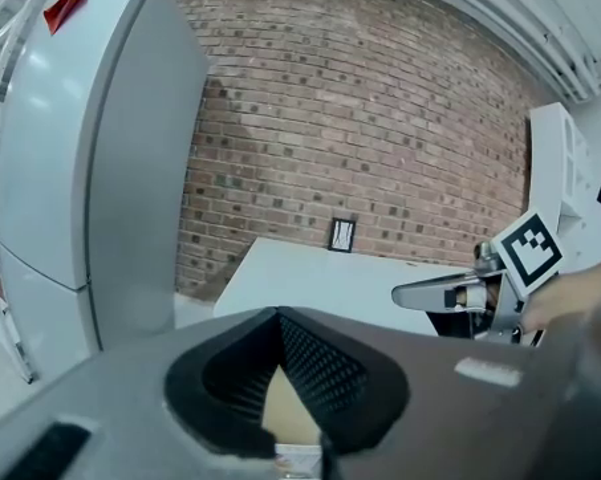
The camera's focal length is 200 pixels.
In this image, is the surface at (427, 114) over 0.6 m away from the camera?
Yes.
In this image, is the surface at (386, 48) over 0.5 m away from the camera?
Yes.
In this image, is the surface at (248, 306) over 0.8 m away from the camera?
No.
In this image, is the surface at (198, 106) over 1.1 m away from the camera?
No.
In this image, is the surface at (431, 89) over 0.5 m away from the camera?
Yes.
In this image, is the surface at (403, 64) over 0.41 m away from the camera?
Yes.
